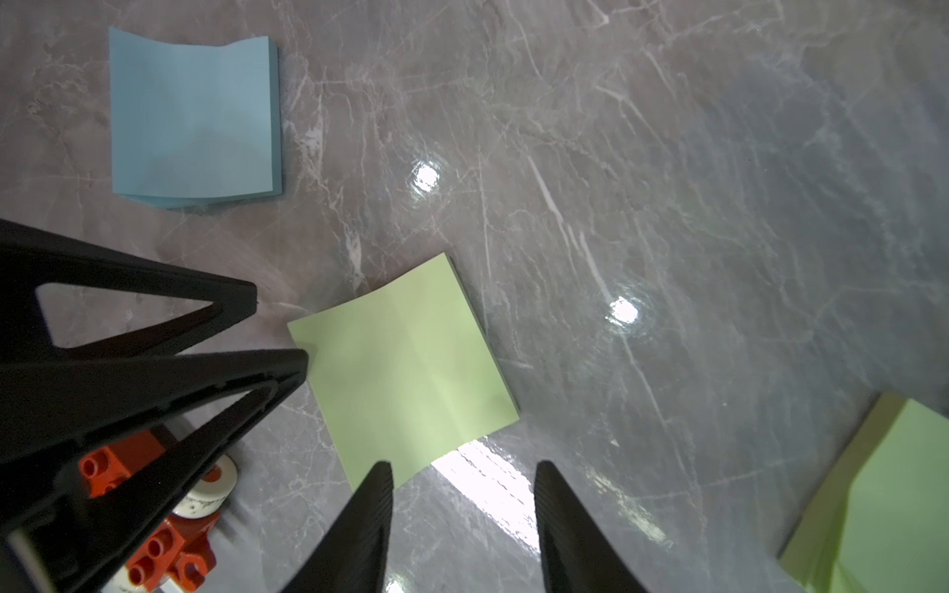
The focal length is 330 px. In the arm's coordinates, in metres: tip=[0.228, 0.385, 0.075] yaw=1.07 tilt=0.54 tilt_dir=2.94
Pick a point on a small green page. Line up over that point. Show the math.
Small green page: pixel (407, 381)
Spot straight below the gripper: (487, 419)
Error right in the picture: about -0.035 m
Error up in the picture: about 0.015 m
Picture right, in the arm's axes = (cos(yaw), sin(yaw)) = (cos(1.07), sin(1.07)) = (0.480, 0.877)
Picture up, in the arm's axes = (-sin(yaw), cos(yaw)) = (-0.877, 0.480)
Move = error right * picture right + error up * picture up = -0.035 * (0.480, 0.877) + 0.015 * (-0.877, 0.480) = (-0.030, -0.023) m
New position = tip + move = (0.228, 0.385) + (-0.030, -0.023) = (0.198, 0.362) m
Length of the move = sqrt((-0.030)^2 + (-0.023)^2) = 0.038 m
Lined up already (within 0.02 m)? 0.038 >= 0.02, so no
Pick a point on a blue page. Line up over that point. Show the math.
Blue page: pixel (195, 97)
Spot straight below the gripper: (487, 419)
Error right in the picture: about -0.154 m
Error up in the picture: about 0.147 m
Picture right, in the arm's axes = (cos(yaw), sin(yaw)) = (cos(1.07), sin(1.07)) = (0.480, 0.877)
Picture up, in the arm's axes = (-sin(yaw), cos(yaw)) = (-0.877, 0.480)
Move = error right * picture right + error up * picture up = -0.154 * (0.480, 0.877) + 0.147 * (-0.877, 0.480) = (-0.203, -0.064) m
New position = tip + move = (0.228, 0.385) + (-0.203, -0.064) = (0.025, 0.321) m
Length of the move = sqrt((-0.203)^2 + (-0.064)^2) = 0.213 m
Lined up already (within 0.02 m)? 0.213 >= 0.02, so no
